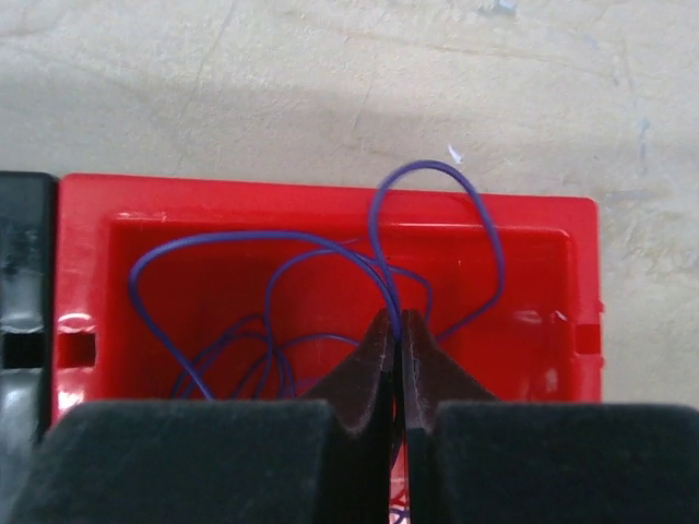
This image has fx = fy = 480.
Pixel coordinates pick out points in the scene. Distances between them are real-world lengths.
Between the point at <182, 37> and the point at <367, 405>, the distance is 0.163 m.
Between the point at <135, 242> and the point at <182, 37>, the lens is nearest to the point at <135, 242>.
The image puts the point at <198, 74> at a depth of 0.182 m.
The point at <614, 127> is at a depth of 0.198 m.
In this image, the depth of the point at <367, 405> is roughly 0.075 m.
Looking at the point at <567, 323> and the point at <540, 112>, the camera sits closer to the point at <567, 323>.
